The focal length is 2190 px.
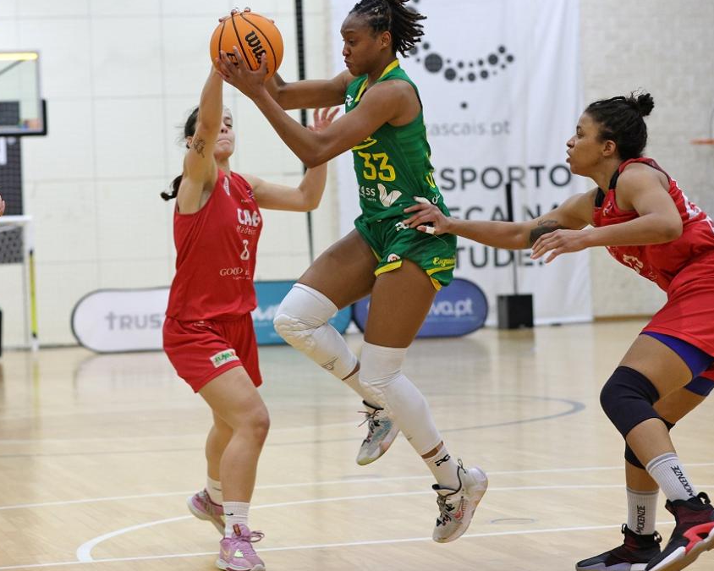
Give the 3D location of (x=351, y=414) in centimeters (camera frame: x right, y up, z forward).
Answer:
(-4, -95, 1609)

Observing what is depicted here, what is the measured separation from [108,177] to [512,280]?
6.33 m

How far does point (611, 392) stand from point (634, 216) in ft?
1.95

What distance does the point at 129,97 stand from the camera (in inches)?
1279

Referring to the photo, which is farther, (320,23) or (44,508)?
(320,23)

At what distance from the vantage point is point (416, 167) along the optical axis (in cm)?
799

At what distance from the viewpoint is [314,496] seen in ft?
34.0

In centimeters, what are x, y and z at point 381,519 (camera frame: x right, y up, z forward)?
(11, -99, 929)

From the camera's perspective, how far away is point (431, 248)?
803 cm

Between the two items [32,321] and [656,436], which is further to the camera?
[32,321]

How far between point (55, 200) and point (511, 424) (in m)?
18.4

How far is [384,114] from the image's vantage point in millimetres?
7616

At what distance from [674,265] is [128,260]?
25.4m

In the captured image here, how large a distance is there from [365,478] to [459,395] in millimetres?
6713

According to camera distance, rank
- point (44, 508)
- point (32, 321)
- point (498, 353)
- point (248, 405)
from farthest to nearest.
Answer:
1. point (32, 321)
2. point (498, 353)
3. point (44, 508)
4. point (248, 405)

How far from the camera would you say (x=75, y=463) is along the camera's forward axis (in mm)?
12815

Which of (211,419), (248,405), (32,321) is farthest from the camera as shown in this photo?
(32,321)

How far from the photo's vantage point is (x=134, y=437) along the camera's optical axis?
14.7 m

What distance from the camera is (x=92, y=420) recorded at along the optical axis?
16585mm

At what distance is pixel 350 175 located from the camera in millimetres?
32261

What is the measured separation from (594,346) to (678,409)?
18358 millimetres

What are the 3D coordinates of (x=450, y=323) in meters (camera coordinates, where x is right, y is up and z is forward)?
(1.30, -0.53, 30.39)

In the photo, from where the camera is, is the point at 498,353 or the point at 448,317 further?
the point at 448,317
